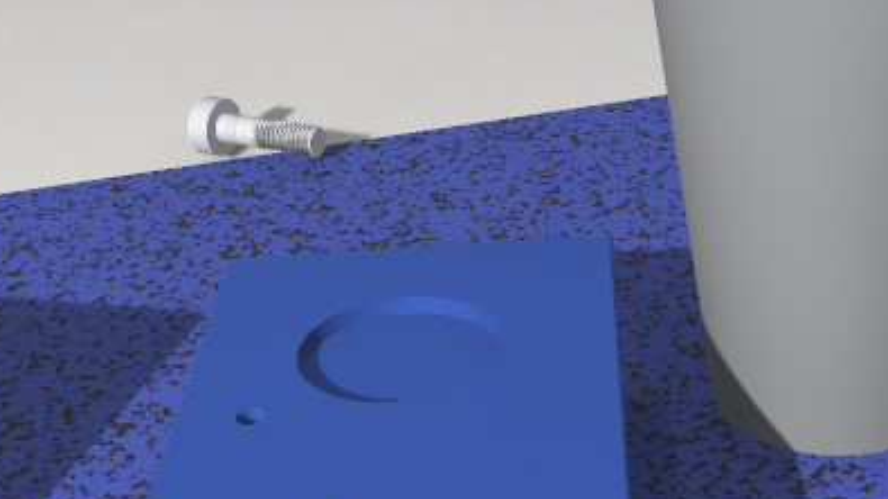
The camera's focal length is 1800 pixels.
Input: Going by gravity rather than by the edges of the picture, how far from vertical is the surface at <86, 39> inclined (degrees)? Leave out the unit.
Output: 90
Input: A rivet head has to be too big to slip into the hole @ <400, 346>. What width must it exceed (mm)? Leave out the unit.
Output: 35
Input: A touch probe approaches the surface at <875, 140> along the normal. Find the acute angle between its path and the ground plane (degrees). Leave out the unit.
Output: 6
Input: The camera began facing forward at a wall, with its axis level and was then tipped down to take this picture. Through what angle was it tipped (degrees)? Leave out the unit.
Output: 27
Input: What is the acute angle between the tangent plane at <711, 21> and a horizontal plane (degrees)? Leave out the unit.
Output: 84
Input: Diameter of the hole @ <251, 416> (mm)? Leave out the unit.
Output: 5
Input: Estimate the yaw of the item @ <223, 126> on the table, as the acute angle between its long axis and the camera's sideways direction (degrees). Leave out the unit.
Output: 30
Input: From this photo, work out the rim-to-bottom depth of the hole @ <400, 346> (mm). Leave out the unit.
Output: 3
